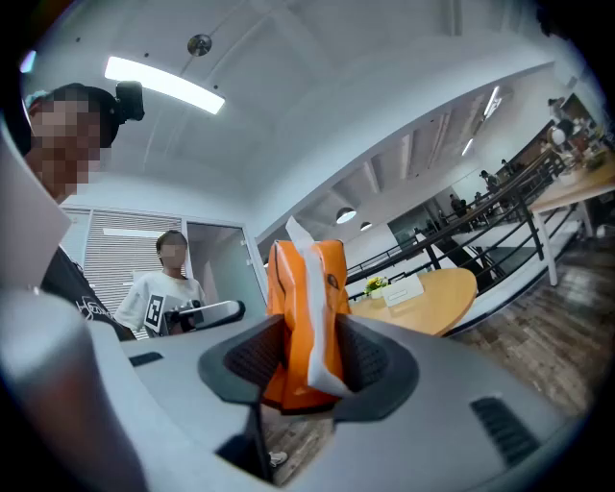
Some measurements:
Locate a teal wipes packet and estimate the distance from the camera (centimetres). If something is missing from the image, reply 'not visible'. not visible
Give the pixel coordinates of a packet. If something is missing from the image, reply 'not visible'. (307, 299)
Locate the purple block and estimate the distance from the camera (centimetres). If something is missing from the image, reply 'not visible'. not visible
